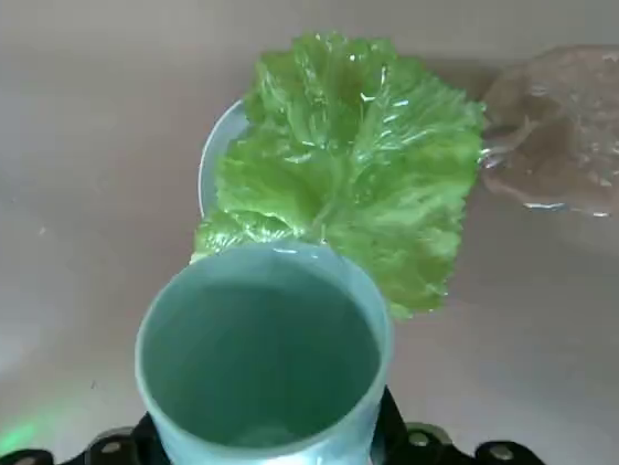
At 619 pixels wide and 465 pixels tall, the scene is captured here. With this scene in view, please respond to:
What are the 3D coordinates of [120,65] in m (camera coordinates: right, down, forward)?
(-0.131, -0.116, 0.296)

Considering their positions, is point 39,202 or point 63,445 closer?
point 39,202

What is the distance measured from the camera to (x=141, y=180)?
320 millimetres

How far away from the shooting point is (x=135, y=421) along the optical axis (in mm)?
434

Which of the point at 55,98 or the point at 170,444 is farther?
the point at 55,98

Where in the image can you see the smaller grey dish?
[209, 157]

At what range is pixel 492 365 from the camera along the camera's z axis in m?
0.240

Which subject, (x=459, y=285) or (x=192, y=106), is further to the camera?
(x=192, y=106)

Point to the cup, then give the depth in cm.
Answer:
(263, 361), 15.2 cm

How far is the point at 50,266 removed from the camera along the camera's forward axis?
1.363 ft

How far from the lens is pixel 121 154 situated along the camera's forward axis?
32.2 centimetres

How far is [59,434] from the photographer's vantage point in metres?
0.527

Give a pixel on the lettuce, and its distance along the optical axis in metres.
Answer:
(358,161), 0.177 metres

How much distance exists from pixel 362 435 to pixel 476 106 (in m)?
0.118

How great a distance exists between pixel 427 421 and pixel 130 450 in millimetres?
220

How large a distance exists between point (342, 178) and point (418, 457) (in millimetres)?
119

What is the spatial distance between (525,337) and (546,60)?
0.137 m

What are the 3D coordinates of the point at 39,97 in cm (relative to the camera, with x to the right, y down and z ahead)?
(-22.1, -11.0, 34.6)

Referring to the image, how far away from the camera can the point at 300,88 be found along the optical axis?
18.2cm

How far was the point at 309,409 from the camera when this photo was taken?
16.0cm
